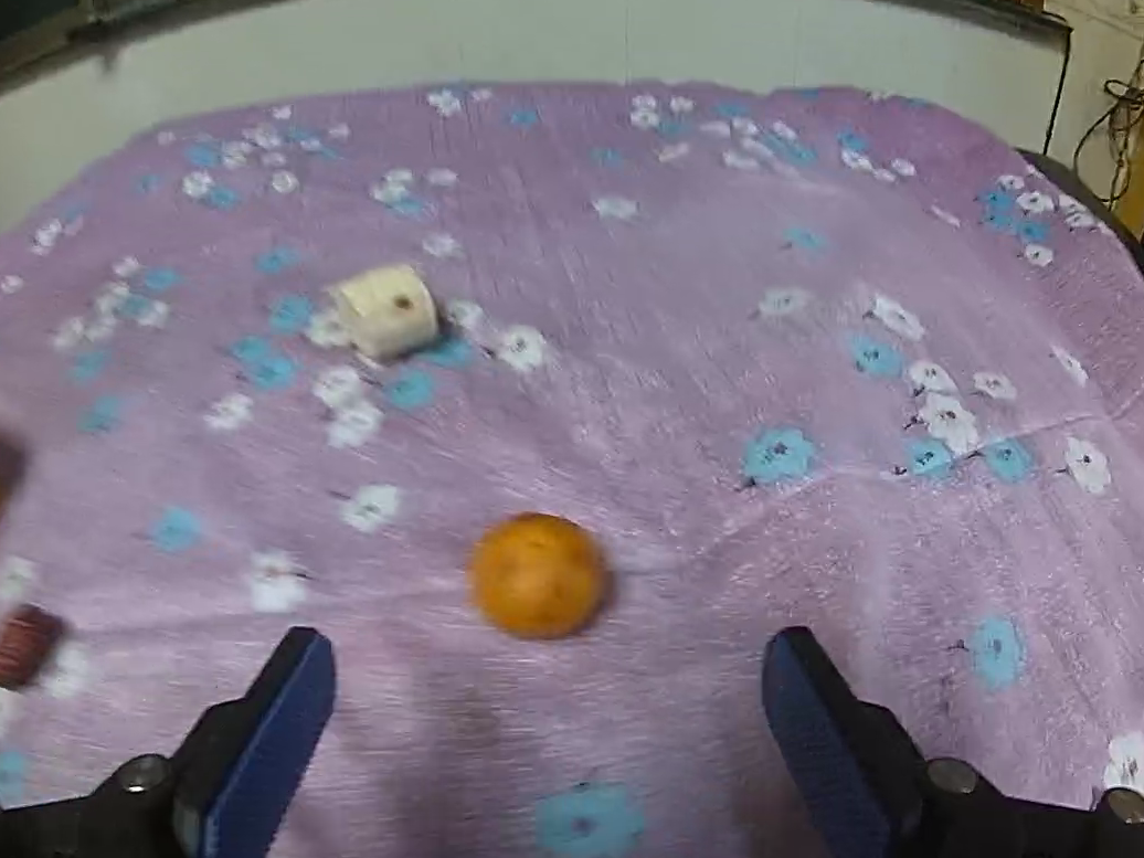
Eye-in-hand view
Question: So which is further, the purple flowered cloth or the loose orange? Answer in JSON.
Answer: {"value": "purple flowered cloth"}

Question: Measure the width of the loose orange from the image. Report lengths in cm. No need to be exact. Answer in JSON.
Answer: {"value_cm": 3}

Question: How far from the loose orange at pixel x=543, y=576 is the purple flowered cloth at pixel x=775, y=398? Report lengths in cm. No need to be exact. Answer in JSON.
Answer: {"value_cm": 11}

